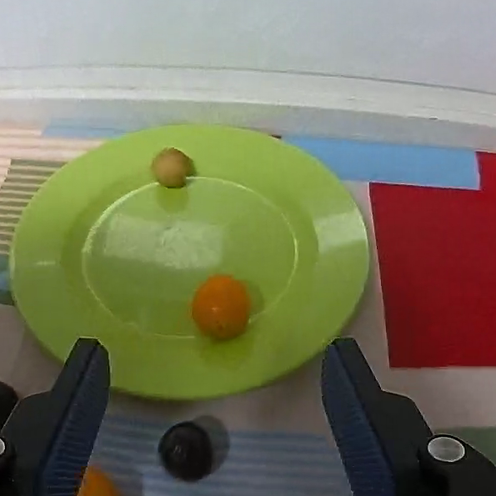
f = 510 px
1. Using clock directions with 12 straight ahead, is the small brownish-green fruit at pixel column 171, row 166 nearer 3 o'clock or 9 o'clock for someone behind the camera facing the same way?
9 o'clock
2. Moving straight from the camera at a steady speed, which of the dark plum or the small brownish-green fruit at pixel column 171, row 166 would be reached sooner?
The dark plum
3. Does the dark plum miss out on being the less distant of it and the small brownish-green fruit at pixel column 171, row 166 from the lens?
No
4. Using clock directions with 12 straight ahead, is the small brownish-green fruit at pixel column 171, row 166 nearer 9 o'clock or 3 o'clock for someone behind the camera facing the same way?
9 o'clock
